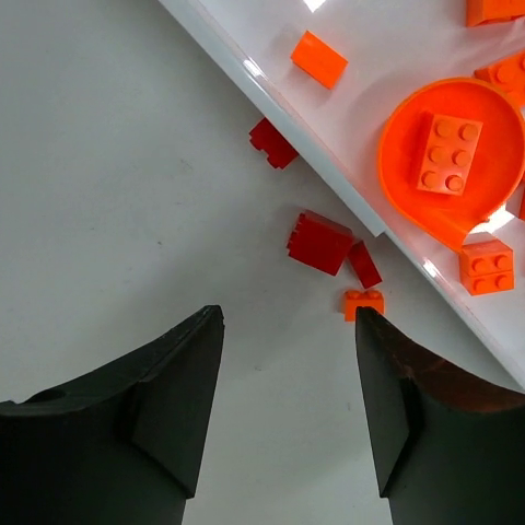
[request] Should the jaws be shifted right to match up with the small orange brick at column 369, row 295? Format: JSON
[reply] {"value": true}
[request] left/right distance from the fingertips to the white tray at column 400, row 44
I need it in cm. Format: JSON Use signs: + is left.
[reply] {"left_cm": -3.9}
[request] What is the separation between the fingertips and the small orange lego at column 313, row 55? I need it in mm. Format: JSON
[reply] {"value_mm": 84}
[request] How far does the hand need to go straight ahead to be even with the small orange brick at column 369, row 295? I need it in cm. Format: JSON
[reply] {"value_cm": 2.0}
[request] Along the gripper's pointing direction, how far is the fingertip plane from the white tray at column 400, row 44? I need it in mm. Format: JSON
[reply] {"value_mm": 66}
